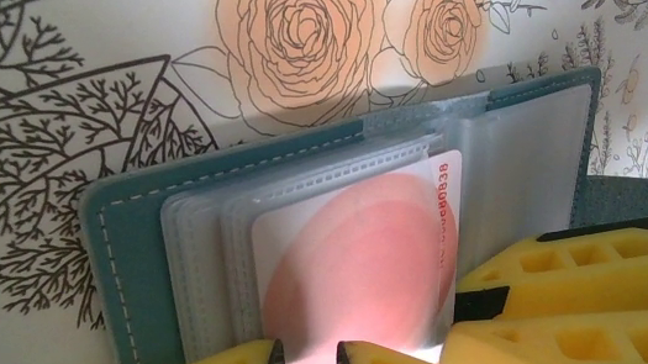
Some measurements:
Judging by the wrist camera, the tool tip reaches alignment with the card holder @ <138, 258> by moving up.
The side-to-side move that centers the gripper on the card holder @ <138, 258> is 28 millimetres left.
